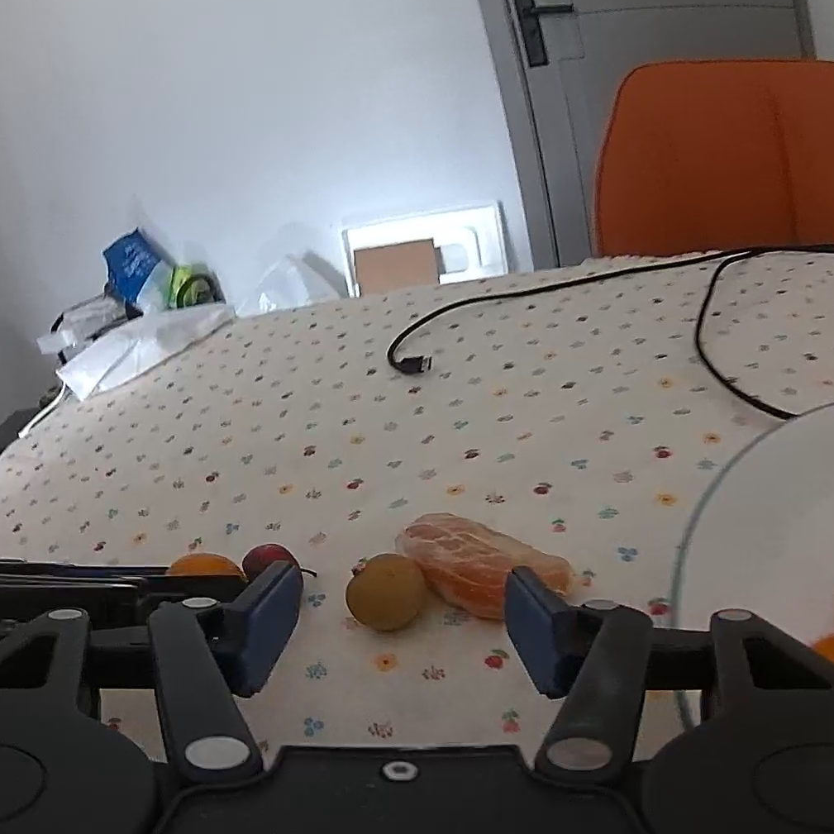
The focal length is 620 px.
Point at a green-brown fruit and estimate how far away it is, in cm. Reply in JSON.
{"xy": [386, 592], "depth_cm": 20.1}
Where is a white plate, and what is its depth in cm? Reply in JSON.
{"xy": [797, 478], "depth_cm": 17.6}
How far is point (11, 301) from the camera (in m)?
2.19
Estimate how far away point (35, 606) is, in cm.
11.8
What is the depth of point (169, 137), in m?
1.69
